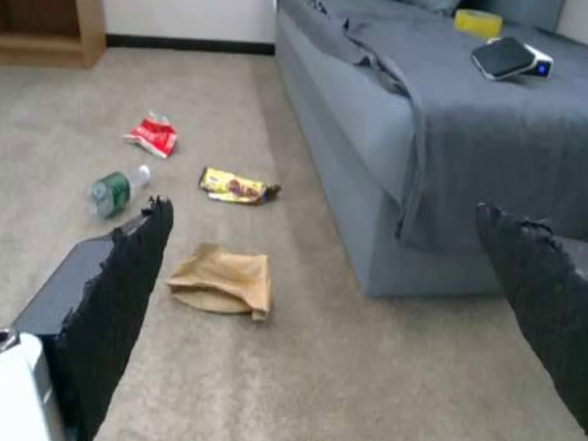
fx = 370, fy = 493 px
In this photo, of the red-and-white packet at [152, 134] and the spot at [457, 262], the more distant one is the red-and-white packet at [152, 134].
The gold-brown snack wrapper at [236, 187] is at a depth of 93.1 cm.
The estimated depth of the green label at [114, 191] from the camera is 79.6 cm.
